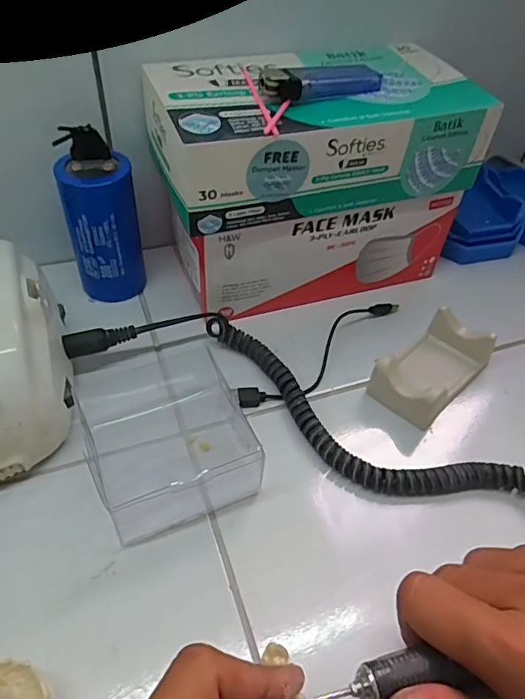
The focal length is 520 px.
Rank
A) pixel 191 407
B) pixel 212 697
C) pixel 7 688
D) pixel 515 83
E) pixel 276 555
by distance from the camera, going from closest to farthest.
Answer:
pixel 212 697, pixel 7 688, pixel 276 555, pixel 191 407, pixel 515 83

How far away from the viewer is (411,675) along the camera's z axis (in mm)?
205

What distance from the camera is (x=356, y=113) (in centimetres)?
31.5

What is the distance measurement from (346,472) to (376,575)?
58mm

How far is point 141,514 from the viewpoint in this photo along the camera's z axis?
287mm

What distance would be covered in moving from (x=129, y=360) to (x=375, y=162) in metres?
0.209

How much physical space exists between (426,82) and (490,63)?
232mm

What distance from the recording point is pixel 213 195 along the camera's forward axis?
0.987ft

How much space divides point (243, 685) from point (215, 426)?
16.3cm

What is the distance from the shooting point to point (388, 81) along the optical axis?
1.146ft

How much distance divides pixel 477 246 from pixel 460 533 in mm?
268

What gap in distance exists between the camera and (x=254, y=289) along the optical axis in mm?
379

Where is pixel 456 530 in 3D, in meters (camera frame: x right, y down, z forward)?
(0.109, 0.102, 0.292)

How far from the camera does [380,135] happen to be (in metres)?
0.313

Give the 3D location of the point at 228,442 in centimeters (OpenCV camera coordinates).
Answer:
(-2.1, 5.7, 32.2)

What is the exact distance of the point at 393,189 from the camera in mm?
352

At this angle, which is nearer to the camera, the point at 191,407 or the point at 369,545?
the point at 369,545

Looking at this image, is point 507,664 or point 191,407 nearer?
point 507,664

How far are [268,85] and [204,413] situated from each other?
0.204m

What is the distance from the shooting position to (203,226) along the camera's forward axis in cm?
31.7

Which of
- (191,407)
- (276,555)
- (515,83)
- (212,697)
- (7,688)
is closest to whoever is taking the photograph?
(212,697)

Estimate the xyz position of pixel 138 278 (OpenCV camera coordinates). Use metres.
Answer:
(-0.097, -0.056, 0.409)

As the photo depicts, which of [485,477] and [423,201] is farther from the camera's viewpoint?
[423,201]
